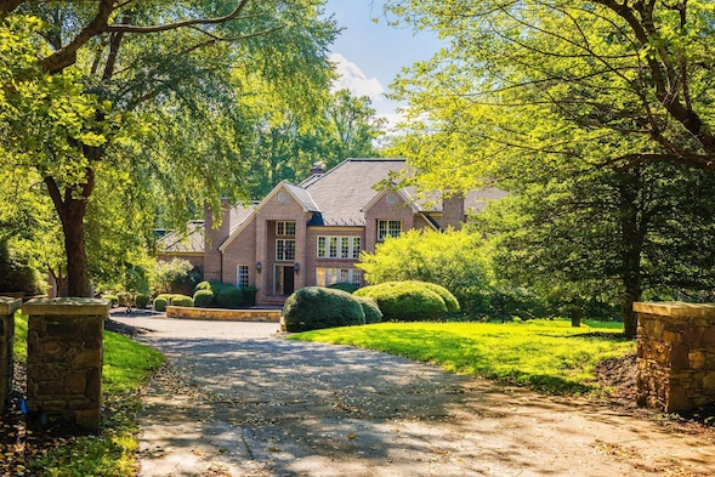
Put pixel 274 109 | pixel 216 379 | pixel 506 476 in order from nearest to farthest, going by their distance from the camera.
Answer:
pixel 506 476 → pixel 216 379 → pixel 274 109

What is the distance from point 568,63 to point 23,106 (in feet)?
23.1

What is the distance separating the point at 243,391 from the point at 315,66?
30.1ft

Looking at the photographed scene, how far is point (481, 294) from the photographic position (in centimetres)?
2567

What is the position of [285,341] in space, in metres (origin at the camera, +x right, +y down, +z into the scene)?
(-1.97, 2.83, 17.12)

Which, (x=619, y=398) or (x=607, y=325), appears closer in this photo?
(x=619, y=398)

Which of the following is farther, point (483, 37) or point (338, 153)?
point (338, 153)

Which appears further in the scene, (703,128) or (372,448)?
(703,128)

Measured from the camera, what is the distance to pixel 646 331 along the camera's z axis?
25.3 feet

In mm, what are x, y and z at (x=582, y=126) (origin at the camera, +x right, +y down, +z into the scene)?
(4091, -2035, 11492)

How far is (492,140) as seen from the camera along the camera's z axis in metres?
9.52

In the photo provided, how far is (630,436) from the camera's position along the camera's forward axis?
21.2ft

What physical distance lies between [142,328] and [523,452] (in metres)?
19.3

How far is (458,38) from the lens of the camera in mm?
9368

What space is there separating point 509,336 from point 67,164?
1030cm

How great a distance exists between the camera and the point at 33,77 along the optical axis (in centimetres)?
592

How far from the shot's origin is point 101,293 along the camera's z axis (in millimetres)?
37614

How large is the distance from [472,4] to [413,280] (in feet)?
54.6

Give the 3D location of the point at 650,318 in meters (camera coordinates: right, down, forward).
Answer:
(3.55, 0.97, 7.64)

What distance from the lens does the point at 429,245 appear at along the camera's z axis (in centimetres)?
2583

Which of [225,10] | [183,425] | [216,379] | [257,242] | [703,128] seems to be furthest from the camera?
[257,242]

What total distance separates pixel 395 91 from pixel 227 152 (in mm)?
5254

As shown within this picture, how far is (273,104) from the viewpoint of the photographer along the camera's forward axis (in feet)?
59.2
